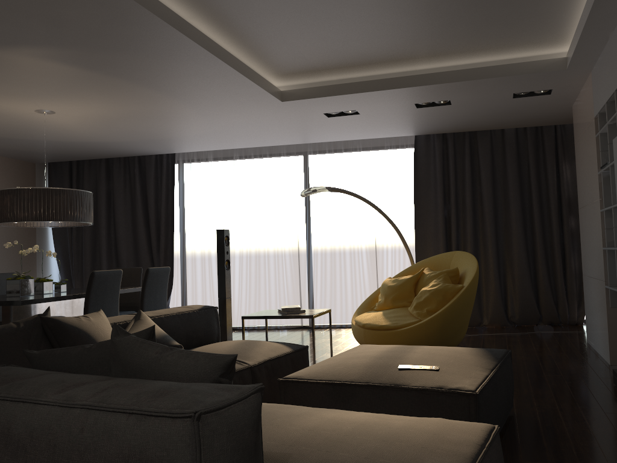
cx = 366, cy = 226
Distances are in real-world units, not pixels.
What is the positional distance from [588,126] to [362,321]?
274 cm

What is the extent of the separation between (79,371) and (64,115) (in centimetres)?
431

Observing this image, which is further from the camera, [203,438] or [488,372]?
[488,372]

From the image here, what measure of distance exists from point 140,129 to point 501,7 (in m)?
4.14

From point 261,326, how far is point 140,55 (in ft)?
14.9

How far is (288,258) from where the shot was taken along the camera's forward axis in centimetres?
748

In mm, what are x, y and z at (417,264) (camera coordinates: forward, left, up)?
(5841, -562, -420)

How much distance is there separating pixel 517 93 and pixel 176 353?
4415mm

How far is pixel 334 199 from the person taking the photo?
292 inches

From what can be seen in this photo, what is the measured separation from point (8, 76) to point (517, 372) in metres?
4.65

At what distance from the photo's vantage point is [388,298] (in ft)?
17.5

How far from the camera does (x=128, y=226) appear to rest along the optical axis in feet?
25.2

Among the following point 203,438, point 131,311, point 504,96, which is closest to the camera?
point 203,438

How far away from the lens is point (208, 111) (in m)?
5.33

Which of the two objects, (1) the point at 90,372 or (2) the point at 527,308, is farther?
(2) the point at 527,308

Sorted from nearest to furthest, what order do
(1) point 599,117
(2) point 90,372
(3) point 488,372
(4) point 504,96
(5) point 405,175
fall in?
(2) point 90,372 < (3) point 488,372 < (1) point 599,117 < (4) point 504,96 < (5) point 405,175

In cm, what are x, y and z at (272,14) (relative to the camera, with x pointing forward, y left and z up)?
(365, 65, 146)

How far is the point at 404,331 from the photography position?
4541 millimetres

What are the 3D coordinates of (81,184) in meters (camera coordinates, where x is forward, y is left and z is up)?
(7.82, 4.21, 0.62)

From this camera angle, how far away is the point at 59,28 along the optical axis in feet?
10.9

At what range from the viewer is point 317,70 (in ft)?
15.7

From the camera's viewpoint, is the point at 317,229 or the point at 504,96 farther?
the point at 317,229

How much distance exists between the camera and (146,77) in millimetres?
4265
